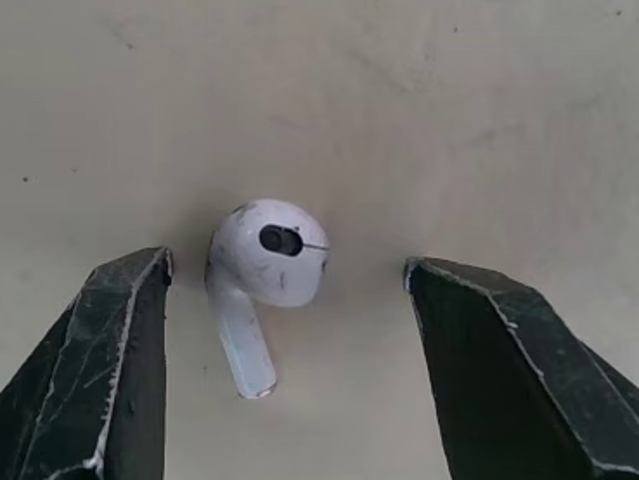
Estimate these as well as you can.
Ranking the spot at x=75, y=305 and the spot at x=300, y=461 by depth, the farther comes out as the spot at x=300, y=461.
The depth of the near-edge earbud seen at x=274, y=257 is 4 inches.
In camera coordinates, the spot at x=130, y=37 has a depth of 4 inches.
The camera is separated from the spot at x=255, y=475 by 4 inches.
